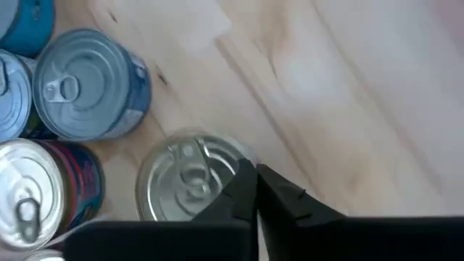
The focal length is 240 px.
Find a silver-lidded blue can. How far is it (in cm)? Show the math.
Location: (92, 91)
Endpoints: (32, 84), (149, 84)
Size in pixels = 149 - 32 = 117 px
Real size ~ 9.2 cm
Depth = focal length * real size / size in pixels = 240 * 9.2 / 117 = 18.9 cm
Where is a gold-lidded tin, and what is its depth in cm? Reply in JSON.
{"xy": [189, 169], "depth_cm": 14.9}
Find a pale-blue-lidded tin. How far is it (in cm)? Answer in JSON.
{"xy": [26, 14], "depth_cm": 19.7}
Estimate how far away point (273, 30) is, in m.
0.18
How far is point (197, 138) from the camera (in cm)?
15.0
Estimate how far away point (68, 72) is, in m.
0.18
